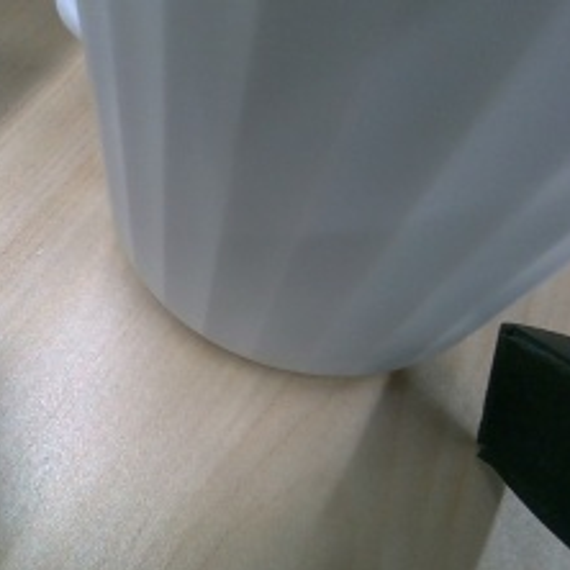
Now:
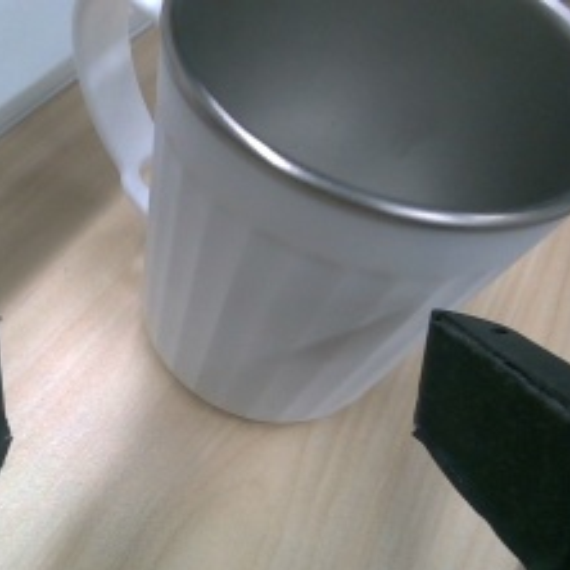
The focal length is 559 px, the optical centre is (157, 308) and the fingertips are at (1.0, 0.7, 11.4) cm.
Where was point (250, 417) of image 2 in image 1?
[302, 371]
